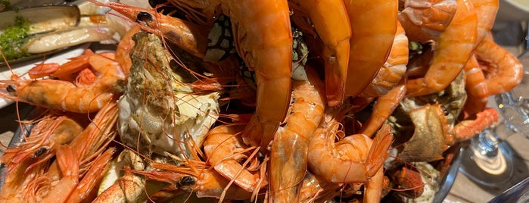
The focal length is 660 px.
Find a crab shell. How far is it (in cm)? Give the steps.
Position in the image: (427, 135)
Endpoints: (418, 160), (438, 104)
Span in pixels = √((438 - 418)² + (160 - 104)²) = 59 px
Physical span ≈ 4.6 cm
Depth = focal length × physical span / span in pixels = 660 × 4.6 / 59 = 51.5 cm
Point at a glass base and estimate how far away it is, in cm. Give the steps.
Position in the image: (489, 167)
Endpoints: (461, 163), (513, 170)
Span in pixels = √((513 - 461)² + (170 - 163)²) = 52 px
Physical span ≈ 5.0 cm
Depth = focal length × physical span / span in pixels = 660 × 5.0 / 52 = 63.5 cm
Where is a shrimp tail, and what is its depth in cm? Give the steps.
Position in the image: (379, 150)
Endpoints: (369, 176), (388, 125)
Span in pixels = √((388 - 369)² + (176 - 125)²) = 54 px
Physical span ≈ 3.6 cm
Depth = focal length × physical span / span in pixels = 660 × 3.6 / 54 = 44.0 cm
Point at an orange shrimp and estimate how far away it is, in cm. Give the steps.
Position in the image: (197, 181)
Endpoints: (134, 172), (250, 195)
Span in pixels = √((250 - 134)² + (195 - 172)²) = 118 px
Physical span ≈ 7.6 cm
Depth = focal length × physical span / span in pixels = 660 × 7.6 / 118 = 42.5 cm
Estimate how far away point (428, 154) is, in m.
0.51
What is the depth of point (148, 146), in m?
0.45
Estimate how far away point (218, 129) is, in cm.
45.0
